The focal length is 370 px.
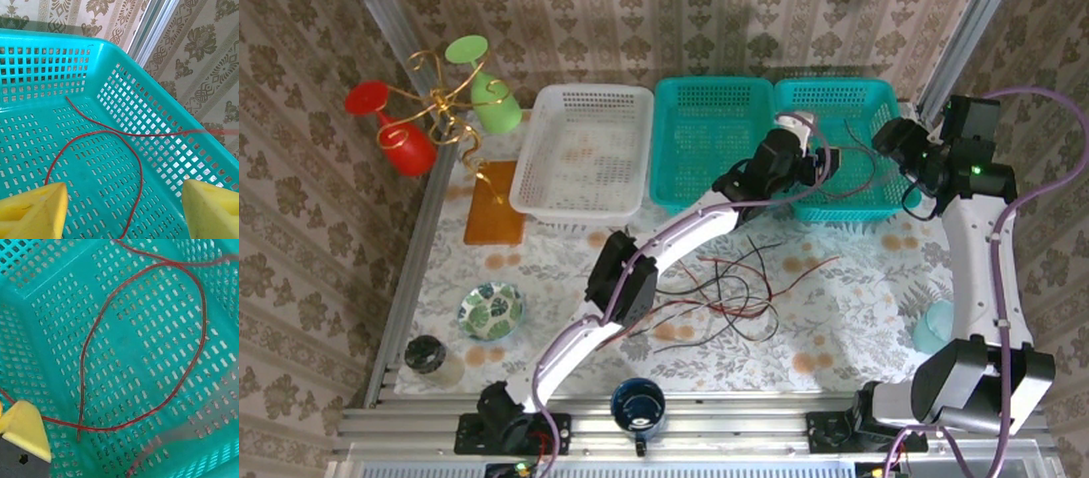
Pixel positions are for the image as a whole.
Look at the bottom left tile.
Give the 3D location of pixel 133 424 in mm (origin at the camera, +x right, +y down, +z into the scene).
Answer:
(14, 66, 376)

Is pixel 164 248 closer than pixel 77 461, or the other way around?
pixel 77 461

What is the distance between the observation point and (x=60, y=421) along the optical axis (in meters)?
0.390

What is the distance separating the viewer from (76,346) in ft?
1.405

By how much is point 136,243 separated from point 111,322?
97mm

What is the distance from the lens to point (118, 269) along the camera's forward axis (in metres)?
0.431

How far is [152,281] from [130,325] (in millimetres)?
54

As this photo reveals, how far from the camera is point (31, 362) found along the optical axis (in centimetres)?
42.3

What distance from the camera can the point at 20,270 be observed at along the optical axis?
0.452 meters

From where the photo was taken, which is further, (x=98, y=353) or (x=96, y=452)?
(x=98, y=353)

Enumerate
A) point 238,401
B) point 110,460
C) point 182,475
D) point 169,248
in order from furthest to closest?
point 169,248 → point 110,460 → point 238,401 → point 182,475

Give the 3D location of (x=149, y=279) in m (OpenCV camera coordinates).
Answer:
(0.031, -0.086, 0.410)

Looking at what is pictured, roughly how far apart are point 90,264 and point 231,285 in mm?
195

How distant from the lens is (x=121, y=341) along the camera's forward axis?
0.405m

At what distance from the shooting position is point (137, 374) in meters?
0.388

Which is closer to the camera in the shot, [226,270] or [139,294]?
[226,270]

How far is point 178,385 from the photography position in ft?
1.192

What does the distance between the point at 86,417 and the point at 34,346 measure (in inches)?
4.43

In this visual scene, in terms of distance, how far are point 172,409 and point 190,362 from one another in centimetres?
4.9

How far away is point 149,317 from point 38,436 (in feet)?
0.713

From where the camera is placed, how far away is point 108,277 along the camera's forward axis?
433mm

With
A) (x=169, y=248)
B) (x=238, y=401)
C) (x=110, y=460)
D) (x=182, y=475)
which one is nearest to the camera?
(x=182, y=475)

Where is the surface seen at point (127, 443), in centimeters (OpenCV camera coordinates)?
(0.8, 8.5, 37.3)
